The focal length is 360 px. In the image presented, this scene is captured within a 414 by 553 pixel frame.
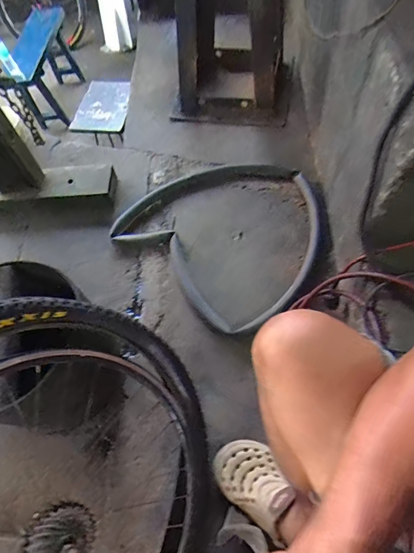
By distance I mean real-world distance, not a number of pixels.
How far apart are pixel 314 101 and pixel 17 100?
80.0 cm

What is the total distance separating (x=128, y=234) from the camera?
1077mm

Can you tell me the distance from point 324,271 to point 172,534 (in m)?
0.698

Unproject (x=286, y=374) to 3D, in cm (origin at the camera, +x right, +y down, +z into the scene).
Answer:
(9.4, 11.7, 42.3)

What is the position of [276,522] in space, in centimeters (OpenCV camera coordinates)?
(12.3, 43.5, 62.9)

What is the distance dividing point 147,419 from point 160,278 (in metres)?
0.372

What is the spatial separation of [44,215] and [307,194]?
807 millimetres

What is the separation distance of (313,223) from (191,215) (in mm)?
356

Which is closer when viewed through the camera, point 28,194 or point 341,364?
point 341,364

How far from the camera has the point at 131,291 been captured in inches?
39.71

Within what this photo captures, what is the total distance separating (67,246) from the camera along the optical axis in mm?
1054

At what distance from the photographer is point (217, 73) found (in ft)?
4.920

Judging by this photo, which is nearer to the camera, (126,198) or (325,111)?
(325,111)

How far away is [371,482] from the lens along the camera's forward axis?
311 mm

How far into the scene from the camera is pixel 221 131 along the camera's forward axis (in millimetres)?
1201

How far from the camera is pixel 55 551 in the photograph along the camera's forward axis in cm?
49.5

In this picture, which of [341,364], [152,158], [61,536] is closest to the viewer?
[341,364]

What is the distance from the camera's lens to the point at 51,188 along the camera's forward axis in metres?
1.116

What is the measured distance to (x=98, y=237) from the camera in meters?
1.073

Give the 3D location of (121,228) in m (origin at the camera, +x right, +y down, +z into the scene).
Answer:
(-0.262, -0.147, 1.091)

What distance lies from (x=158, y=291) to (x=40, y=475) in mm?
500

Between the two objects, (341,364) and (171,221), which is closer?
(341,364)

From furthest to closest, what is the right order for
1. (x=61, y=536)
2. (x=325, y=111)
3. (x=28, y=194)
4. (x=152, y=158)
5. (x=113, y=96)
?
(x=113, y=96), (x=152, y=158), (x=28, y=194), (x=325, y=111), (x=61, y=536)
